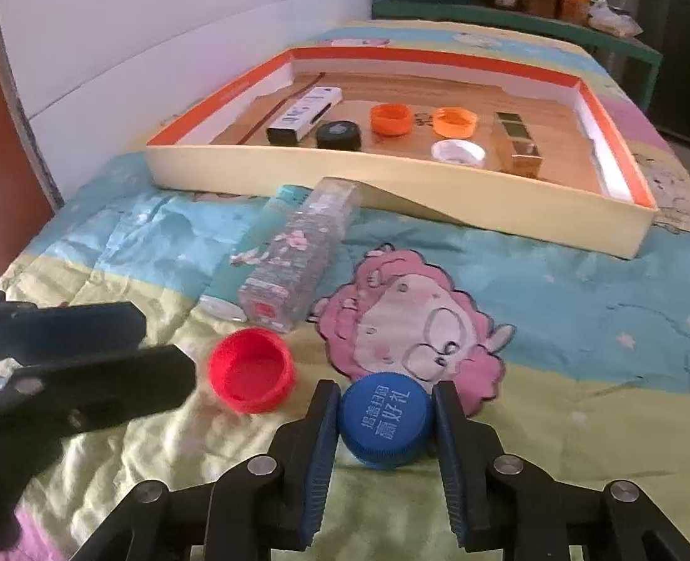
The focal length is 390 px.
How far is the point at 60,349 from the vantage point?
10.5 cm

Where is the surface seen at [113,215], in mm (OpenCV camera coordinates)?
(-158, -44, 225)

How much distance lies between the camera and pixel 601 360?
0.125 metres

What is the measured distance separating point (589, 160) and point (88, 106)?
0.408 metres

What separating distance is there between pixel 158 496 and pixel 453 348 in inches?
4.32

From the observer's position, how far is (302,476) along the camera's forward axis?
76 millimetres

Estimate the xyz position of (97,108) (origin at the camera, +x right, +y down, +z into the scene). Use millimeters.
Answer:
(-228, -155, 271)

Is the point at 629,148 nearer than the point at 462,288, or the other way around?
the point at 462,288

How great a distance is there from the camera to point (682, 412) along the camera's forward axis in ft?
0.336

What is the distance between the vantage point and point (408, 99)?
0.297 meters

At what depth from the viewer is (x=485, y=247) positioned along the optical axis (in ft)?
0.563

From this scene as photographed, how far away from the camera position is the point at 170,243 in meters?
0.196

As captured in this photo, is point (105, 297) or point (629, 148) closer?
point (105, 297)

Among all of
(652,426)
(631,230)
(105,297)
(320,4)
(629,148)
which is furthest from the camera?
(320,4)

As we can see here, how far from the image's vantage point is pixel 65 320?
0.106 metres

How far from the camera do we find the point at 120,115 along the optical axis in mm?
299

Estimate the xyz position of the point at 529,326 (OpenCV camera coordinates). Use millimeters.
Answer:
(73, 18, 140)

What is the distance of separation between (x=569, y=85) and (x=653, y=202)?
21.3 centimetres

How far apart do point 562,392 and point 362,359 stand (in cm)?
7.5

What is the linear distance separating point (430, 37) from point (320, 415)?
23.95 inches

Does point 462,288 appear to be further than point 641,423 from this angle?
Yes

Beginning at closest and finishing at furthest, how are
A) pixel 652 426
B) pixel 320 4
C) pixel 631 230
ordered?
pixel 652 426 < pixel 631 230 < pixel 320 4

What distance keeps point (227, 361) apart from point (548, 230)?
15.5 centimetres
